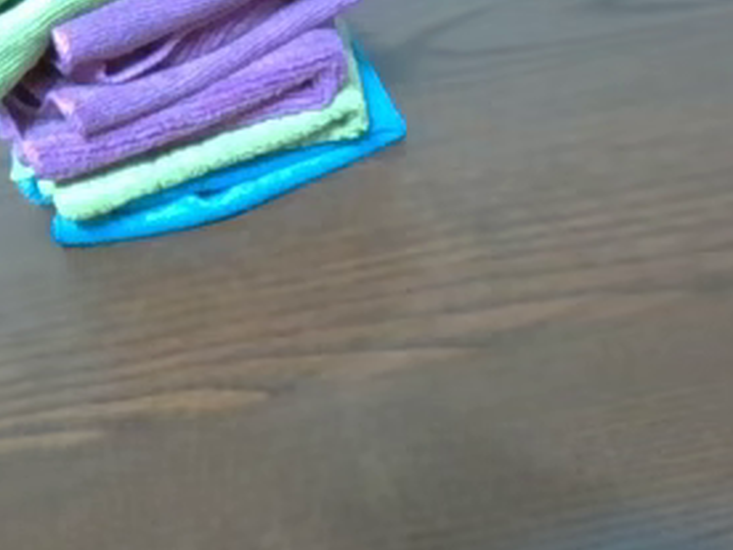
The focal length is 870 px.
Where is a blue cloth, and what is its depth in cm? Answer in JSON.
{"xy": [250, 182], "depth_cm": 40.1}
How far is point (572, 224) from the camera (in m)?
0.35
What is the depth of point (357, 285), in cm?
35.2
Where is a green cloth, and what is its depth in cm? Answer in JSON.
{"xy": [91, 195], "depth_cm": 38.1}
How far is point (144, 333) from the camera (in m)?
0.36
